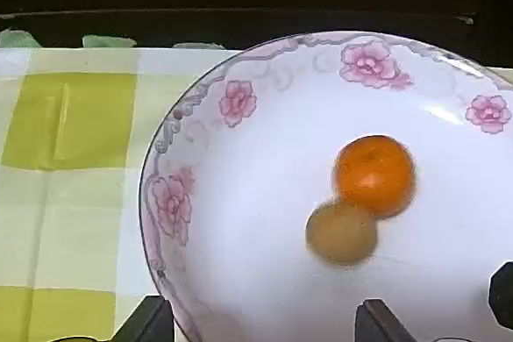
Exceeds 1.5 cm in width: the orange near (374, 174)?
(A) Yes (B) No
(A)
Please give distance of the orange near (374, 174) from the bowl near (238, 166).
(A) 11.6 cm (B) 5.4 cm
(B)
How far away does the bowl near (238, 166) sit from the point where this was shot?
(A) 43.3 cm (B) 26.3 cm
(B)
Distance of the orange near (374, 174) from the lens?
(A) 25.0 cm (B) 52.3 cm
(A)
